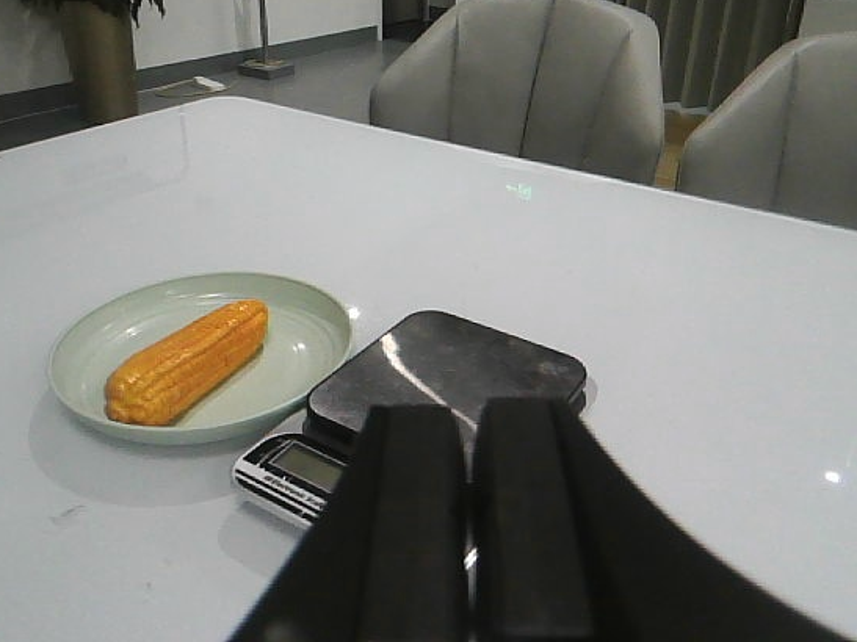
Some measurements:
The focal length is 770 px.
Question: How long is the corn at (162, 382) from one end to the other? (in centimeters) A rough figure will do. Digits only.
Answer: 13

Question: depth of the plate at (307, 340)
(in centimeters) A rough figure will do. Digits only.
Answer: 57

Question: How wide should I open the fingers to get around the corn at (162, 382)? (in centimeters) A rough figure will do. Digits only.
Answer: 4

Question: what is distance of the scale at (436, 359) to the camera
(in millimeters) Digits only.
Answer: 499

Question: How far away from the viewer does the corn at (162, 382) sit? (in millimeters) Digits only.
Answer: 465

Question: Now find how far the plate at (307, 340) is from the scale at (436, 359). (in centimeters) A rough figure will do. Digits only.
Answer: 12

